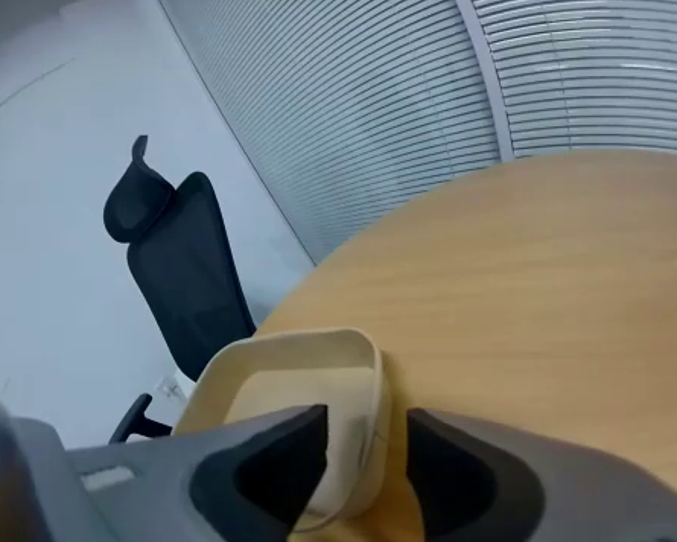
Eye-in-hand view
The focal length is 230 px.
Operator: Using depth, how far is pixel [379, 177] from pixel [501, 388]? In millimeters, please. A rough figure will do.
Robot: 853 mm
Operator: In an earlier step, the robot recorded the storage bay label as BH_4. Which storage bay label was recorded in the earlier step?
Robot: BH_4
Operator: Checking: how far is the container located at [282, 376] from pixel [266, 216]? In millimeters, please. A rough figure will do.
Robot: 1292 mm
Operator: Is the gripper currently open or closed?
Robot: The gripper is open, with a gap between its two fingers.
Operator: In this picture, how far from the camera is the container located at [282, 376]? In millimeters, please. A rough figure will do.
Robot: 180 mm
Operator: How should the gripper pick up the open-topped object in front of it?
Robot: It should grasp the object gently by its rim and keep it level while lifting.
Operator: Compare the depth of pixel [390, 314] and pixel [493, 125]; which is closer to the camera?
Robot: Pixel [390, 314]
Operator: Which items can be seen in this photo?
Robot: The photo shows a cream-coloured bin, a wooden table, a black office chair, window blinds, a white wall and the gripper's fingers.
